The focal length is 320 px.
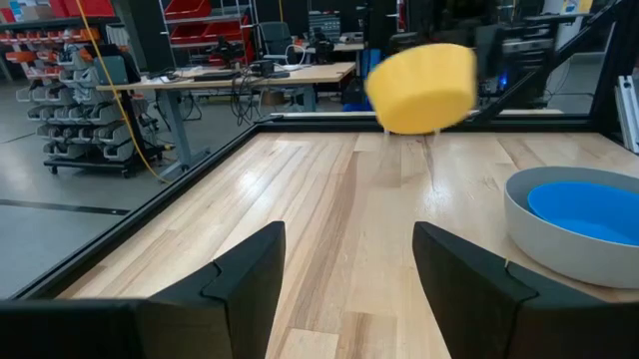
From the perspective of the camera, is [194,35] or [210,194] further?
[194,35]

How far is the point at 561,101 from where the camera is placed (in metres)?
2.96

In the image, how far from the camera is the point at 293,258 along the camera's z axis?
36.6 cm

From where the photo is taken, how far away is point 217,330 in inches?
2.17

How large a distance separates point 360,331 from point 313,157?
414mm

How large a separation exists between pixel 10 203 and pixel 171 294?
139.57 inches

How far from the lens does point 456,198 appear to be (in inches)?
18.01

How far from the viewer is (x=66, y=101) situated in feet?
9.13

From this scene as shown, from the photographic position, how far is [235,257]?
78mm

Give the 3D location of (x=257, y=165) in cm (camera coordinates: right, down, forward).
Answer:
(-12.6, -3.4, 62.7)

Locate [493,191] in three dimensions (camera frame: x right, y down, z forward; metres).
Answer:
(0.249, 0.013, 0.468)

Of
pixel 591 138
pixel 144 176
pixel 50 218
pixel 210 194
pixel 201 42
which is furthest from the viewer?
pixel 201 42

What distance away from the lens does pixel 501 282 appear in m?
0.06

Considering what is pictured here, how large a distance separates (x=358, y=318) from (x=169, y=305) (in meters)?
0.27

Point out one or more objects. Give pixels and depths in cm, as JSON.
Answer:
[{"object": "pale grey bowl", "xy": [559, 249], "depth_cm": 28.9}]

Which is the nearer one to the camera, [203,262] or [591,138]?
[203,262]

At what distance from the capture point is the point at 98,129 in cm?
281.1

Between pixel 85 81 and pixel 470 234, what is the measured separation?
311.1 cm
